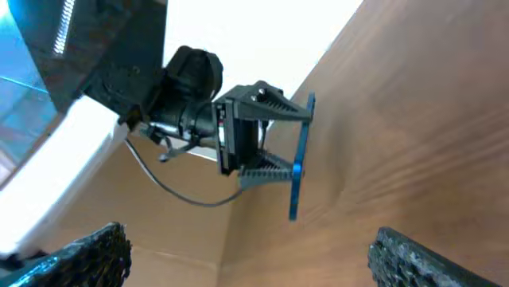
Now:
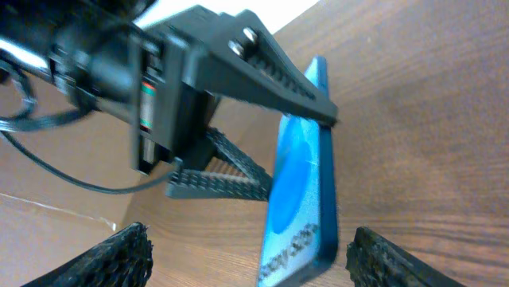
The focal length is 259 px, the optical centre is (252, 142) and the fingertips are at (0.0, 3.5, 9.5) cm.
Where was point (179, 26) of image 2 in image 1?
[228, 95]
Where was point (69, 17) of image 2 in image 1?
[184, 105]
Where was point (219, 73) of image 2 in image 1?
[247, 109]
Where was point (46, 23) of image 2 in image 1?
[177, 111]
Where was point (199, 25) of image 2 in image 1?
[237, 93]
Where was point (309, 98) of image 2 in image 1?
[295, 111]
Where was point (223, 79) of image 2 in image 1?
[249, 111]
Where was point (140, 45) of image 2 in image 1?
[215, 107]
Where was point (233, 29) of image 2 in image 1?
[252, 90]
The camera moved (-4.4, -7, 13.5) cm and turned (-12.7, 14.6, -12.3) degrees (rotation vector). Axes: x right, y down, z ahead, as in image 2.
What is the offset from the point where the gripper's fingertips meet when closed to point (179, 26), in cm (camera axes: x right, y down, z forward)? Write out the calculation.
Same point in image 1: (228, 95)
Lens distortion: small, but the shift is too small to rely on once the turn is undone
Depth ~ 11.3 cm
Right of the camera = (x - centre x) * depth / focal length = (179 - 252) * 11.3 / 259 = -3.2 cm
Down from the camera = (y - centre y) * depth / focal length = (26 - 142) * 11.3 / 259 = -5.1 cm
Offset = (right, down, depth) - fingertips = (-3.2, -5.1, 11.3) - (0.0, 3.5, 9.5) = (-3.2, -8.6, 1.8) cm
Between the fingers? no
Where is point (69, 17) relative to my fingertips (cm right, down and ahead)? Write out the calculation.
Same point in image 1: (184, 105)
Lens distortion: small
With the camera's turn undone = (184, 105) rotated by (12.7, -14.6, 12.3) degrees = (118, 11)
Parallax in x = 118 - 69 = 49 px
Pixels from centre = 118 - 252 = -134 px
Depth = (focal length * move right - pixels from centre * move ahead) / parallax = (259 * (-4.4) - (-134) * 13.5) / 49 = (-1139.6 - (-1809)) / 49 = 669.4 / 49 = 13.7 cm
Right of the camera = (x - centre x) * depth / focal length = (69 - 252) * 13.7 / 259 = -9.7 cm
Down from the camera = (y - centre y) * depth / focal length = (17 - 142) * 13.7 / 259 = -6.6 cm
Offset = (right, down, depth) - fingertips = (-9.7, -6.6, 13.7) - (0.0, 3.5, 9.5) = (-9.7, -10.1, 4.2) cm
Between the fingers? no
